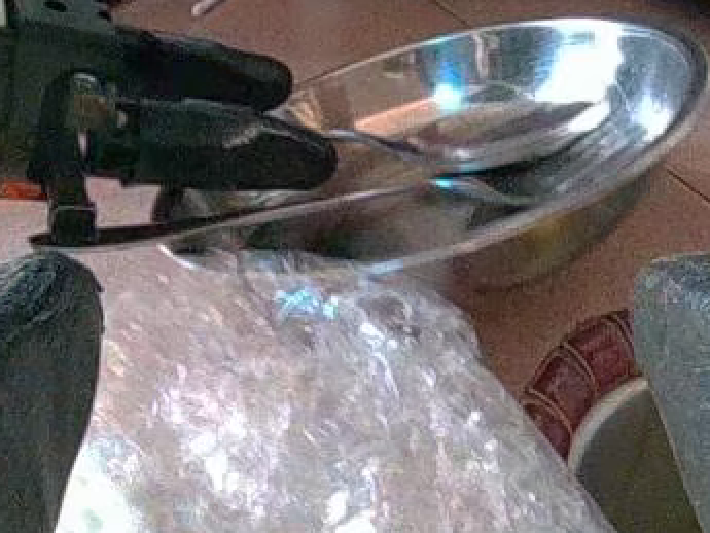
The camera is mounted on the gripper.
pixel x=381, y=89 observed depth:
12.5 inches
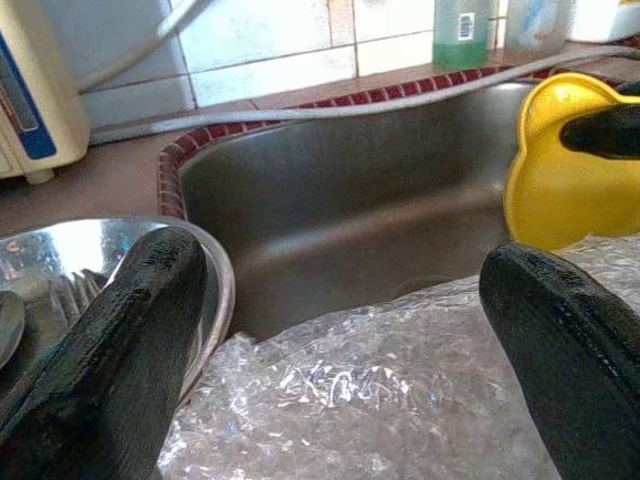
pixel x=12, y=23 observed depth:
10.8 inches
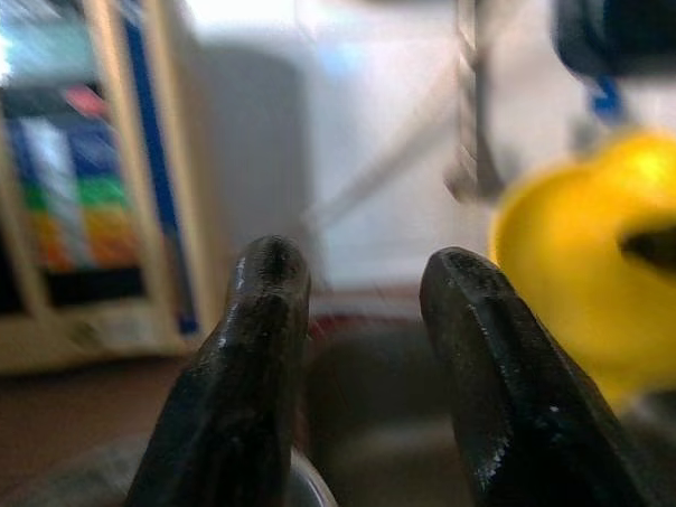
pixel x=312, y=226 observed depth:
20.1 inches
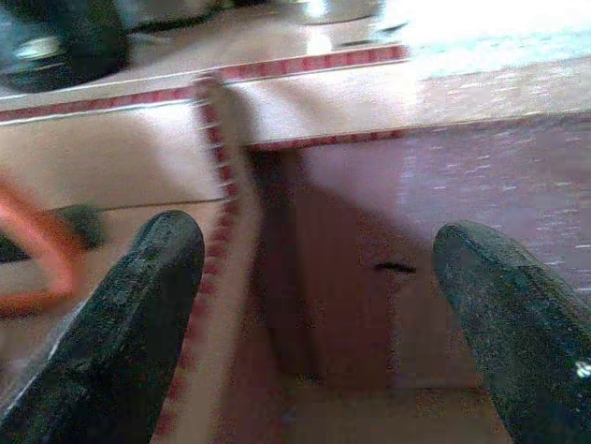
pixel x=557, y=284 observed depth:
2.7 inches
